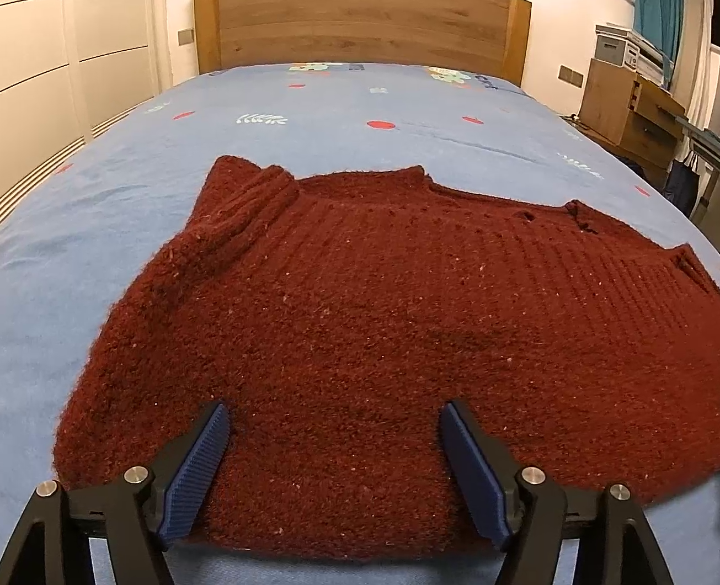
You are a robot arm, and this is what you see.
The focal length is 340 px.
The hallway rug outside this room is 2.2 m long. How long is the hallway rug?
The hallway rug is 2.2 m long.
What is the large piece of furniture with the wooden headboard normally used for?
It is a bed, which is normally used for sleeping or resting.
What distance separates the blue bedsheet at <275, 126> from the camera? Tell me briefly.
Looks like 51.8 cm.
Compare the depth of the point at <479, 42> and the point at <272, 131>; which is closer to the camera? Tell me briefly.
It looks like the point at <272, 131> is nearer.
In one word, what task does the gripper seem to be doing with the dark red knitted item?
Folding
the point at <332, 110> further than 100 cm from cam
no
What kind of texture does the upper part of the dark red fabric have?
It has a ribbed knit texture with raised parallel lines.
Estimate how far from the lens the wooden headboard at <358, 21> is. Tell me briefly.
About 121.4 cm.
